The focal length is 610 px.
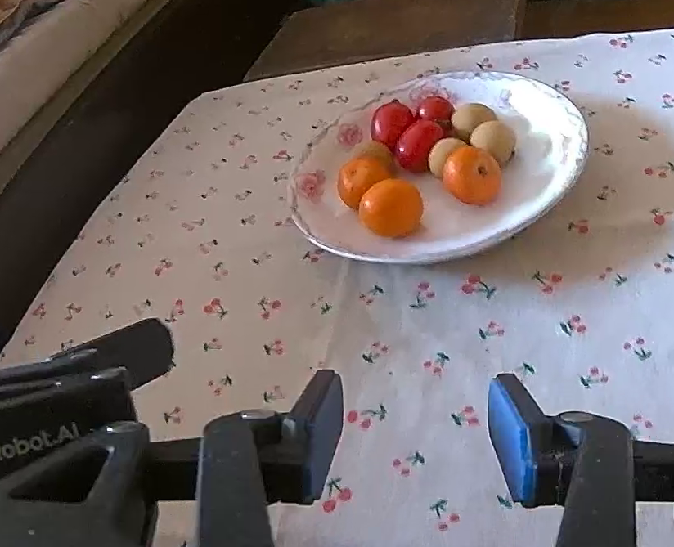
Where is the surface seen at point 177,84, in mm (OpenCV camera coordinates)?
(-183, -209, 649)

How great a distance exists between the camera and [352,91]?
1.632 ft

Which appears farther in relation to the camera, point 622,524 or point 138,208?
point 138,208

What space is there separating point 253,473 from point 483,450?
0.191m

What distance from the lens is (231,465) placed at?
8.2 centimetres

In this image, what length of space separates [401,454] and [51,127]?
1.446ft

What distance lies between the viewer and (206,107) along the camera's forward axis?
0.576 metres

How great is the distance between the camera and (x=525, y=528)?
0.218m

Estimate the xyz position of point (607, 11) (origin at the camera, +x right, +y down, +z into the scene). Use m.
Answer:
(0.466, -0.461, 0.922)

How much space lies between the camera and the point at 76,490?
0.260 feet

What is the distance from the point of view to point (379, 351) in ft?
1.000

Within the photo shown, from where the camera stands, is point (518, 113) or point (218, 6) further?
point (218, 6)

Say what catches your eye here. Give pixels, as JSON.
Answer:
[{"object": "round white plate", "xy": [537, 200]}]

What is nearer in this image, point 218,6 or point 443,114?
point 443,114

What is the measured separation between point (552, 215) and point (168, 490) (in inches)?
11.17

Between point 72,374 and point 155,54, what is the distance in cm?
55.2

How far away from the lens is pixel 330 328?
0.326 m

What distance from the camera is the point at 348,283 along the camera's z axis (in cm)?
34.5
